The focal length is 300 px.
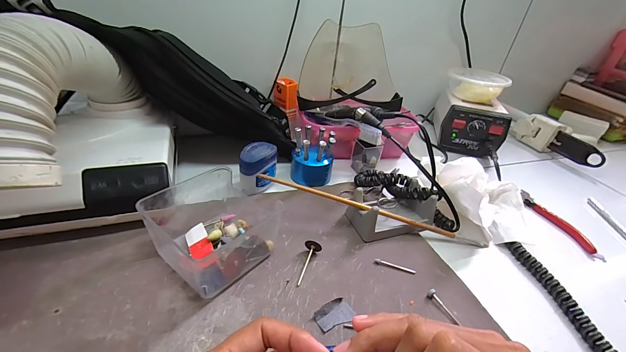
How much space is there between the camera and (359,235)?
339 mm

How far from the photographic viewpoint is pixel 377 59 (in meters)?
0.478

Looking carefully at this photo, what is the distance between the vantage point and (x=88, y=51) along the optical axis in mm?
269

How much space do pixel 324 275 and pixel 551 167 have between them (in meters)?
0.515

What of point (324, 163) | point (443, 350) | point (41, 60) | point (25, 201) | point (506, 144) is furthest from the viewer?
point (506, 144)

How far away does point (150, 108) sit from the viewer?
38.8 cm

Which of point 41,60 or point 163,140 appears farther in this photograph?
point 163,140

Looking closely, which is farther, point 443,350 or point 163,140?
point 163,140

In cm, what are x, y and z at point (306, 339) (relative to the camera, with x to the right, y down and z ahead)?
(-0.4, 9.4, 17.0)

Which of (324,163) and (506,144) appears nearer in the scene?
(324,163)

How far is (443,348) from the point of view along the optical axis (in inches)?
5.21

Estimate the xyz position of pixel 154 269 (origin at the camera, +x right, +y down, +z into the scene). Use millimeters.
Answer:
(-147, 87, 276)

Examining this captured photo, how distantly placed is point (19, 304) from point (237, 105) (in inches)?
10.92

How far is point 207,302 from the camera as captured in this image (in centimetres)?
25.5

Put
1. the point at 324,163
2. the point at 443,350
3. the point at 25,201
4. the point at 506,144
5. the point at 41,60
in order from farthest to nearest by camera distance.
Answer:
the point at 506,144, the point at 324,163, the point at 25,201, the point at 41,60, the point at 443,350

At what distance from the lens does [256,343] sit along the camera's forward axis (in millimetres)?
174

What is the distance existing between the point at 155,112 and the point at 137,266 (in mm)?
208

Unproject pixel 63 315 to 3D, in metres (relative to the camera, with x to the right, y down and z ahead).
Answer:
(-0.197, 0.110, 0.234)

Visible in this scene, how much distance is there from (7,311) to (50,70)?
18.9 centimetres

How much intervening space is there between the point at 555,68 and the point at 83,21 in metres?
0.971

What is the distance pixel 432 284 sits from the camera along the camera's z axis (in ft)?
0.960

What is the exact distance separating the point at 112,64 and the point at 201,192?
163 mm

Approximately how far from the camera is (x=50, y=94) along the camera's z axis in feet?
0.716
